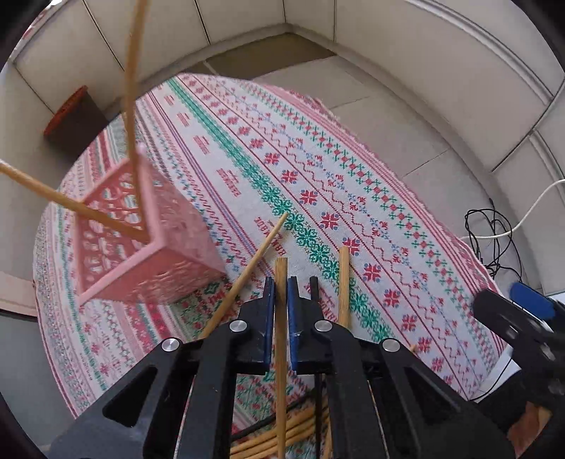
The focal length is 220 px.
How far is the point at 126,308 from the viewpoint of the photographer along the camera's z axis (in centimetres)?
17.9

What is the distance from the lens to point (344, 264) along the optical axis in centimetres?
17.1

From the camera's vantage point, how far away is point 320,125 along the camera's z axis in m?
0.224

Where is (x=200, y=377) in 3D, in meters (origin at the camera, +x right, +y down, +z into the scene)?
(-0.024, 0.043, 0.050)

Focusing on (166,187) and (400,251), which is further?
(400,251)

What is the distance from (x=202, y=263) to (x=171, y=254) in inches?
1.50

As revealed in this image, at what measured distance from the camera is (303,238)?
18.5 cm

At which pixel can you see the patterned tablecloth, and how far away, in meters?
(318, 184), 0.200 meters

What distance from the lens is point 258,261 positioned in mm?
183

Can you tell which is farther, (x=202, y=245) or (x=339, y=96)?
(x=339, y=96)

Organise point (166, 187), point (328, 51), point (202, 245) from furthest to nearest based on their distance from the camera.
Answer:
1. point (328, 51)
2. point (202, 245)
3. point (166, 187)

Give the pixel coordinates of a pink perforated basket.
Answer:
(141, 247)

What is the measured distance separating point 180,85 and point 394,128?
1.882ft

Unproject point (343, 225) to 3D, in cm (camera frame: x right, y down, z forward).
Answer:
(5.3, -0.5, 18.5)

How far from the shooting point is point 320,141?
216 mm

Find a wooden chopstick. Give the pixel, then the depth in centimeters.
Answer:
(281, 318), 12.2 centimeters

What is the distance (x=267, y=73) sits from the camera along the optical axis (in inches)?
26.53

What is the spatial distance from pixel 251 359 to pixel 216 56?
1.203 metres

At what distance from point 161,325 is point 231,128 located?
230mm

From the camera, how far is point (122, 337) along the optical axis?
0.169 meters
